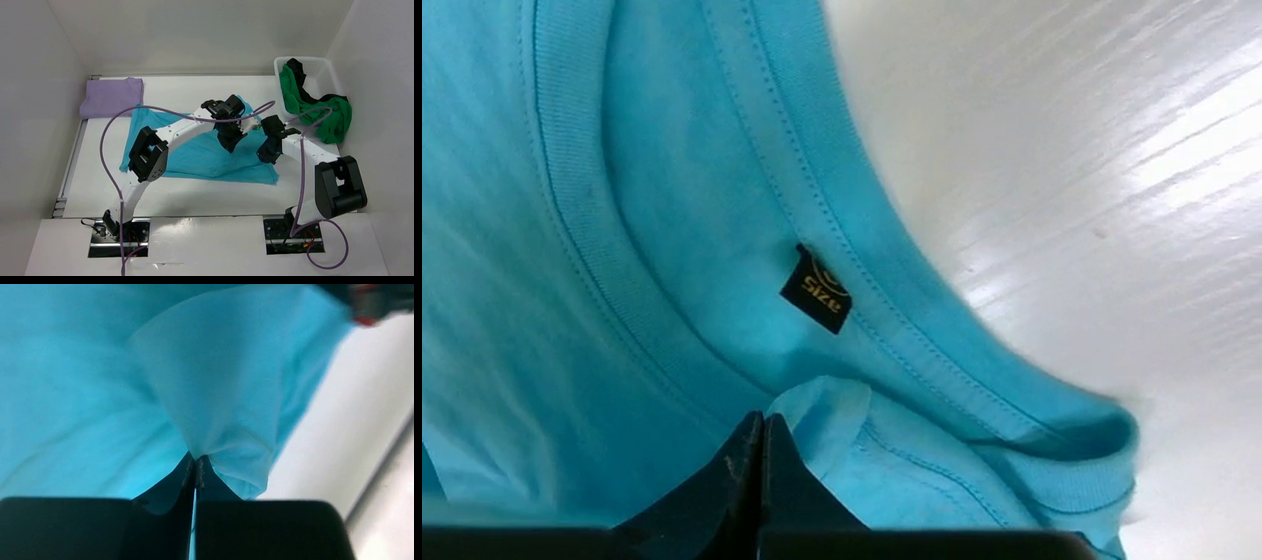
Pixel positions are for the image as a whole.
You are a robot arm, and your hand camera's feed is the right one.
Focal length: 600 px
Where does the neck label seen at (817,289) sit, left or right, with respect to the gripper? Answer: Pretty sure it's right.
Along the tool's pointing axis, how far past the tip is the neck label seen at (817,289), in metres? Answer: I'd say 0.017 m.
